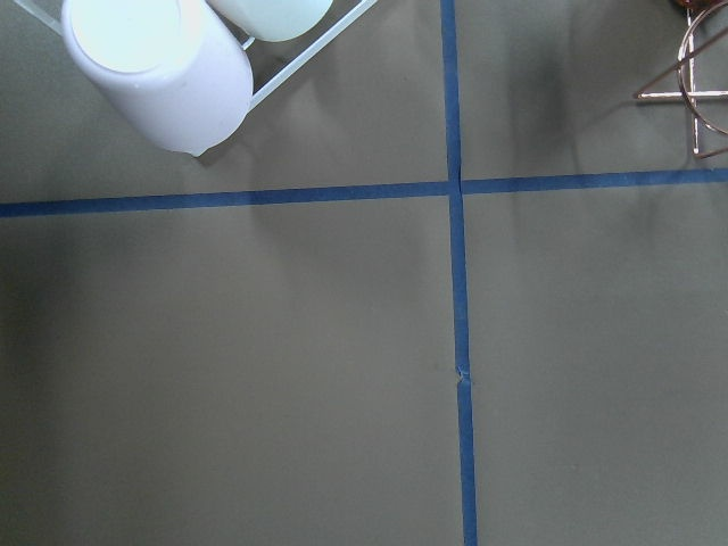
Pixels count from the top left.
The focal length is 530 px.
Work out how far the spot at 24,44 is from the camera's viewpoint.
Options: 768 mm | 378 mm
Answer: 378 mm
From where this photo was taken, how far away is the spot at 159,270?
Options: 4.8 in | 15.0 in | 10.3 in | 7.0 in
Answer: 15.0 in
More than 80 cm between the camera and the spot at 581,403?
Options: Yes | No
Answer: No
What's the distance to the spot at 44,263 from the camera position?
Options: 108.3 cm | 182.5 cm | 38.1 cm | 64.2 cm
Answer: 38.1 cm
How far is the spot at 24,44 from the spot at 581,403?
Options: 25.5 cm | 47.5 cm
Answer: 47.5 cm
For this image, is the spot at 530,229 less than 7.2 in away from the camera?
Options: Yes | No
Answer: No
